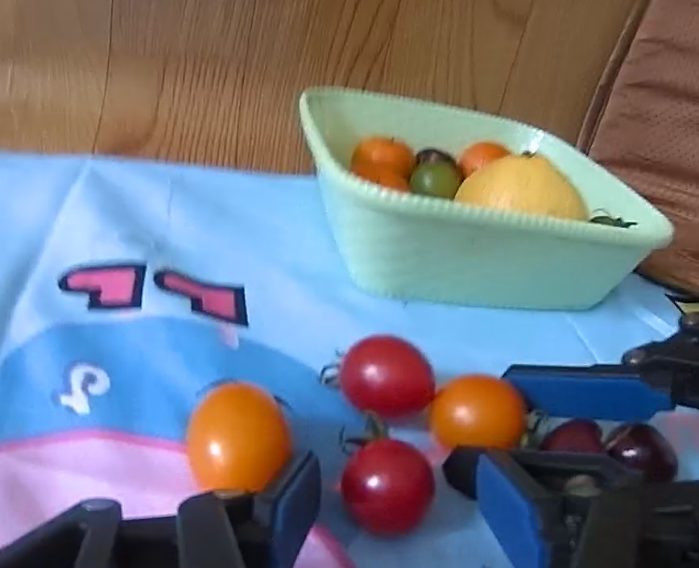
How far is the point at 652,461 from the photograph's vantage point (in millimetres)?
170

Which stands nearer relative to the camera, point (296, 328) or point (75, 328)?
point (75, 328)

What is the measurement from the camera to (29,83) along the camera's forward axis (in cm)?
33.0

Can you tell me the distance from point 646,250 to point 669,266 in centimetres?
10.2

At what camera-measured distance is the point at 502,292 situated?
0.847 feet

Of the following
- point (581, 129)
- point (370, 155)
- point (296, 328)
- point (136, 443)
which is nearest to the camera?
point (136, 443)

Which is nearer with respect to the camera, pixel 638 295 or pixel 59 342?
pixel 59 342

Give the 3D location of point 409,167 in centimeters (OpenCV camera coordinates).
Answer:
(3.4, -6.7, 34.0)

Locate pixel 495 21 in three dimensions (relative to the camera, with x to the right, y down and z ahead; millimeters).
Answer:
(93, -177, 366)

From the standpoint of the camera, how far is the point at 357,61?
14.60 inches

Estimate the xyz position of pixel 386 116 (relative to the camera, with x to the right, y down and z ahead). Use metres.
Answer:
(0.022, -0.105, 0.368)

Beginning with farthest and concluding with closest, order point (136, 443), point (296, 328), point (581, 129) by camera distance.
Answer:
1. point (581, 129)
2. point (296, 328)
3. point (136, 443)

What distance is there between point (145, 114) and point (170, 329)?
0.202 metres

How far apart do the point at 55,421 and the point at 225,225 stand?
0.140m

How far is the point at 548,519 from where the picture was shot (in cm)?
9.9

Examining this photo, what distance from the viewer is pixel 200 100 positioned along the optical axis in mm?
362

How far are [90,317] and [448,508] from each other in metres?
0.142

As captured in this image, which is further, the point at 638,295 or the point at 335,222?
the point at 638,295

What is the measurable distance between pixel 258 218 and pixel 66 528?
0.220m

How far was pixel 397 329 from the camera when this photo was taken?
238 mm

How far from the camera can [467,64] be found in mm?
382

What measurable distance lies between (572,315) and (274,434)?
0.178m

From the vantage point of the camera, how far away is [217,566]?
7.5 centimetres
